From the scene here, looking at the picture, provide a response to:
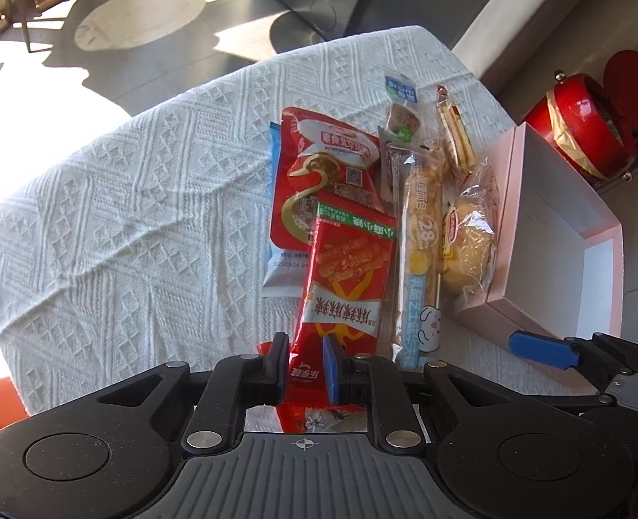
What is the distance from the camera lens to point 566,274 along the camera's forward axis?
0.31 metres

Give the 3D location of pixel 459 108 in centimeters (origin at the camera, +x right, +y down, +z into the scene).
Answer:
(15.9, -16.9, 33.0)

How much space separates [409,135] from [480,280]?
149mm

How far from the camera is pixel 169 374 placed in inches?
3.31

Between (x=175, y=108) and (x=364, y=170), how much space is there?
164 millimetres

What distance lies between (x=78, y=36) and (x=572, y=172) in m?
1.51

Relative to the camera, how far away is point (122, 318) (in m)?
0.19

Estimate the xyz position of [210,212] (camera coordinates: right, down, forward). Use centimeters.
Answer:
(-7.6, -3.3, 22.7)

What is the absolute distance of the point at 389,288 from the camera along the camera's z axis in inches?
9.50

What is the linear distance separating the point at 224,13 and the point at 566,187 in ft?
4.18

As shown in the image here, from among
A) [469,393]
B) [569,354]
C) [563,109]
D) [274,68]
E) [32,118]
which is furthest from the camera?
[32,118]

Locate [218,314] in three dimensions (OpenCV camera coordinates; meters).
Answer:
(-0.066, 0.036, 0.211)

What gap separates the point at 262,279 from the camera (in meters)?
0.23

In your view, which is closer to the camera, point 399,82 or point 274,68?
point 274,68

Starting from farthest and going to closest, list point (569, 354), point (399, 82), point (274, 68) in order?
point (399, 82)
point (274, 68)
point (569, 354)

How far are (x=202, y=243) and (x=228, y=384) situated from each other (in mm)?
156

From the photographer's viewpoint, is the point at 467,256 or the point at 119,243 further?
the point at 467,256

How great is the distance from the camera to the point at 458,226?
23.5 cm

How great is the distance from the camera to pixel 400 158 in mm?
262

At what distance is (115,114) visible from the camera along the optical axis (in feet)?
2.61

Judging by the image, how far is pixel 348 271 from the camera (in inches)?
8.36

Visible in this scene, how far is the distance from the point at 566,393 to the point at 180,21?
145.3 centimetres

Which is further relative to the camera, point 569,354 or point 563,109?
point 563,109
